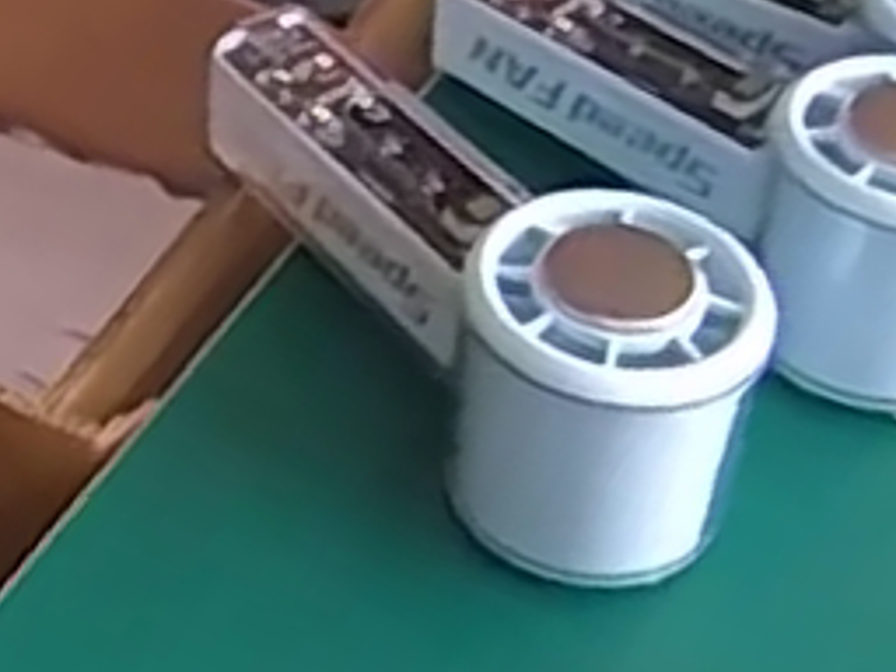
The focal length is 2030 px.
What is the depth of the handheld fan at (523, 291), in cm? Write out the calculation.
Edges: (209, 84), (764, 373)
True size ≈ 13.2 cm
Apparent size = √((764 - 209)² + (373 - 84)²) = 626 px
Depth = focal length × true size / apparent size = 2030 × 13.2 / 626 = 42.8 cm
